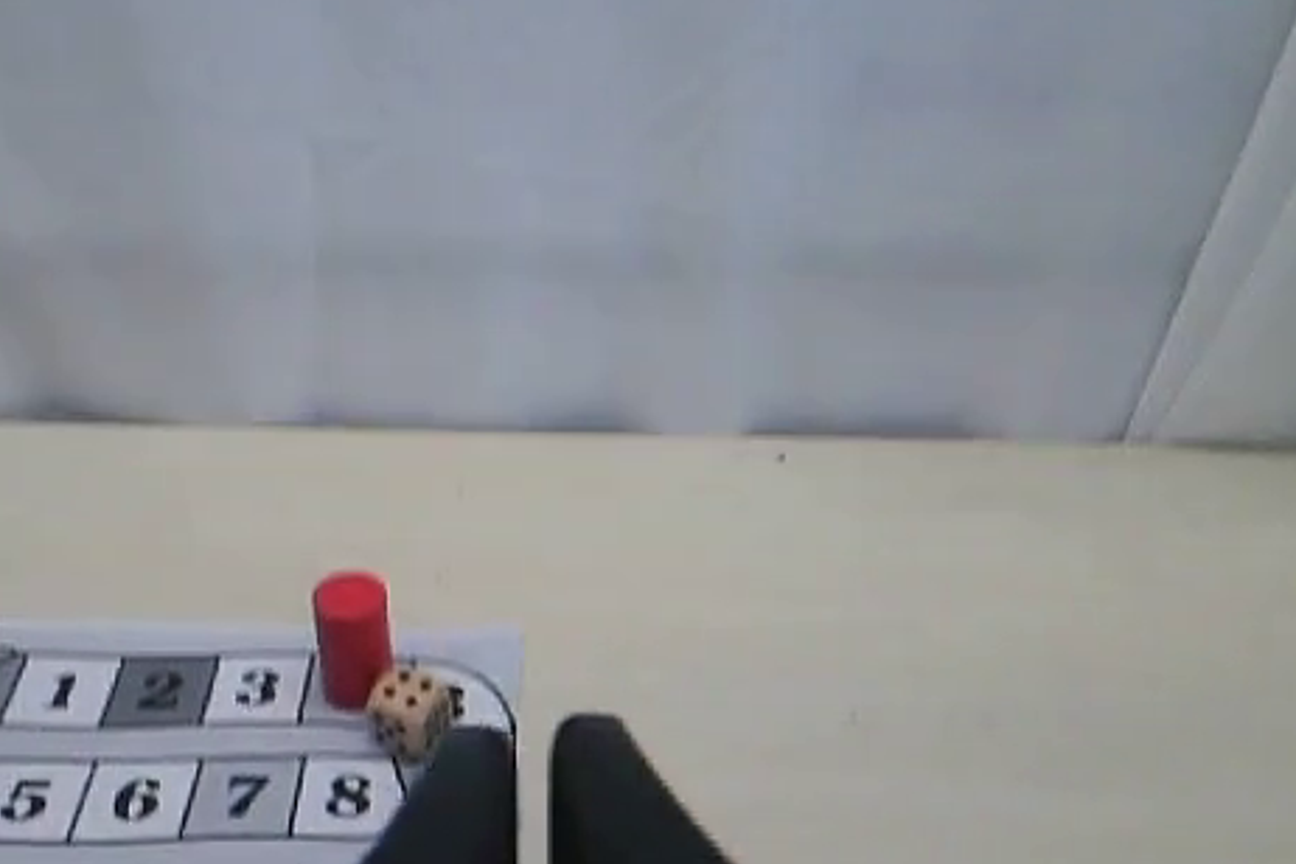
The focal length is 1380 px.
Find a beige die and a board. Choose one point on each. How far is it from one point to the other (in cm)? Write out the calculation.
Beige die: pixel (408, 702), depth ≈ 60.5 cm
Board: pixel (82, 814), depth ≈ 59.4 cm
Difference across the image ≈ 14.6 cm
Depth difference = 60.5 - 59.4 = 1.1 cm
Straight-line distance = sqrt(difference across the image^2 + depth difference^2) = sqrt(14.6^2 + 1.1^2) = 14.6 cm
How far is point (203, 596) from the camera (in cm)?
71.2
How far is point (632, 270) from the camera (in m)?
0.77
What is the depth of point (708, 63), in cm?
69.0
